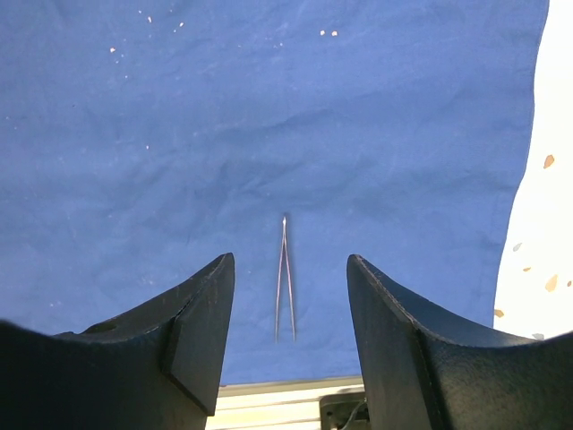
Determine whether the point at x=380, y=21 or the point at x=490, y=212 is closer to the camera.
The point at x=380, y=21.
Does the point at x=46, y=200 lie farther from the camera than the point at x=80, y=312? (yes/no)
No.
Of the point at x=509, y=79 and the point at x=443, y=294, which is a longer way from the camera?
The point at x=443, y=294.
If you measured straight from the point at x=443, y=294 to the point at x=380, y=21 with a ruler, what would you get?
23.4 cm.
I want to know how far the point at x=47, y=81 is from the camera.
24.2 cm.
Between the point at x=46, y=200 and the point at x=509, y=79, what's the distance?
36.2 cm.
